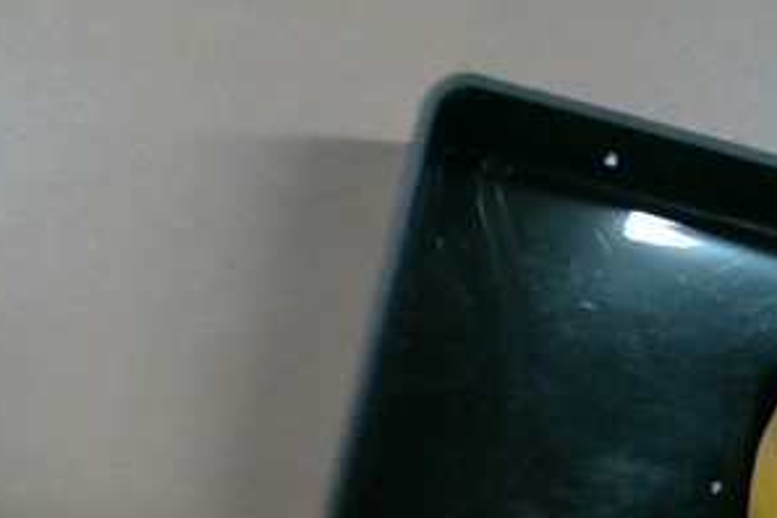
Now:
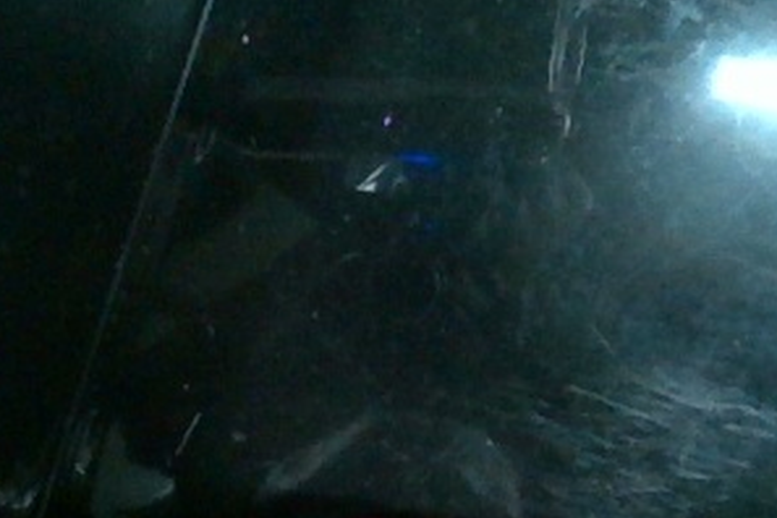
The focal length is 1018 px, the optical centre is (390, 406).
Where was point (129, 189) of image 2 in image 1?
[361, 414]
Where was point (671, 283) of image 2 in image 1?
[602, 419]
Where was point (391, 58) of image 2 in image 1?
[467, 343]
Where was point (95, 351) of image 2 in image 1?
[350, 487]
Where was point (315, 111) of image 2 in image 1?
[438, 369]
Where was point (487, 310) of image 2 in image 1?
[523, 442]
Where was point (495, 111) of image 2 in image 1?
[515, 358]
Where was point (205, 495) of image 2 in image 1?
out of view
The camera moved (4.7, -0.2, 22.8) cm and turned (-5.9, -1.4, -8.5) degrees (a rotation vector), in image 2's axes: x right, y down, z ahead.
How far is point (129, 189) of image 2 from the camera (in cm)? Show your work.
Same point in image 1: (361, 414)
Lens distortion: small
Without the rotation = (361, 414) rotated by (5.9, 1.4, 8.5) degrees = (393, 307)
Parallax in x = 393 - 129 = 264 px
Pixels from centre = 393 - 390 = 3 px
Depth = (focal length * move right - pixels from centre * move ahead) / parallax = (1018 * 4.7 - 3 * 22.8) / 264 = (4784.6 - 68.4) / 264 = 4716.2 / 264 = 17.9 cm
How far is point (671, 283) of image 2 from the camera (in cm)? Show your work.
Same point in image 1: (602, 419)
Lens distortion: small
Without the rotation = (602, 419) rotated by (5.9, 1.4, 8.5) degrees = (632, 347)
Parallax in y = 347 - 283 = 64 px
Pixels from centre = 347 - 406 = -59 px
Depth = (focal length * move down - pixels from centre * move ahead) / parallax = (1018 * (-0.2) - (-59) * 22.8) / 64 = (-203.6 - (-1345.2)) / 64 = 1141.6 / 64 = 17.8 cm
